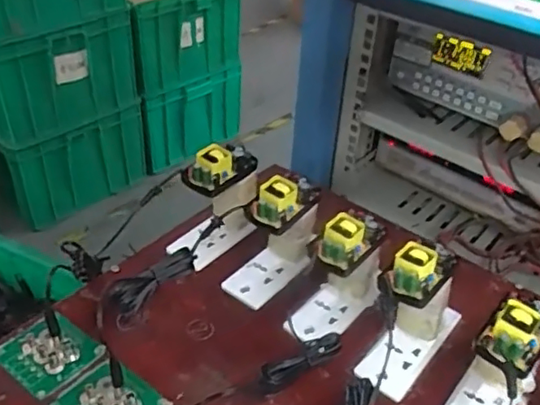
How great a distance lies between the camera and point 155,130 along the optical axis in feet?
6.23

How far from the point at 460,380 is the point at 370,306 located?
103mm

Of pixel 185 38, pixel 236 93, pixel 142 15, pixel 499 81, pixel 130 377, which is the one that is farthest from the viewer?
pixel 236 93

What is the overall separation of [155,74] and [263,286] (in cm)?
132.4

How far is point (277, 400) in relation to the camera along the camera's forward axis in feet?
1.52

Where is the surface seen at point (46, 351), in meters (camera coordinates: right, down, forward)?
(-0.180, 0.121, 0.493)

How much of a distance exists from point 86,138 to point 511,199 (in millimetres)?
1313

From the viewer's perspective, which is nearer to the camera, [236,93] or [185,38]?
[185,38]

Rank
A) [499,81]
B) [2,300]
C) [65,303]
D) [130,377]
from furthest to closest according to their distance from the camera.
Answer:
[2,300] → [499,81] → [65,303] → [130,377]

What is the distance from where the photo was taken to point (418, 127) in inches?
26.47

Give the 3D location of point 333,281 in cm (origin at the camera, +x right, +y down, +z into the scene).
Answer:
(5.9, 7.4, 56.4)

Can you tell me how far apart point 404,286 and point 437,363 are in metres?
0.10

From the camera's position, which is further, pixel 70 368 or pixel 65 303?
pixel 65 303

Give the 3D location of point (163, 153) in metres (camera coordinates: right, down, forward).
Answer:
(-0.350, -0.162, 2.003)

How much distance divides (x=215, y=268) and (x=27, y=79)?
1176 millimetres

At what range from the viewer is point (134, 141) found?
6.182 feet

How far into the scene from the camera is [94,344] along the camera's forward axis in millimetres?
507

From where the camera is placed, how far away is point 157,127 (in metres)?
1.90

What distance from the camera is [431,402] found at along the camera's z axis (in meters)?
0.49

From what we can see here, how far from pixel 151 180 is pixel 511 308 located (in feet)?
5.11

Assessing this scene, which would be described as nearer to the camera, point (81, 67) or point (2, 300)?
point (2, 300)

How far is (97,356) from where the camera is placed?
496mm

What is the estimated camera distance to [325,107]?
0.71 m
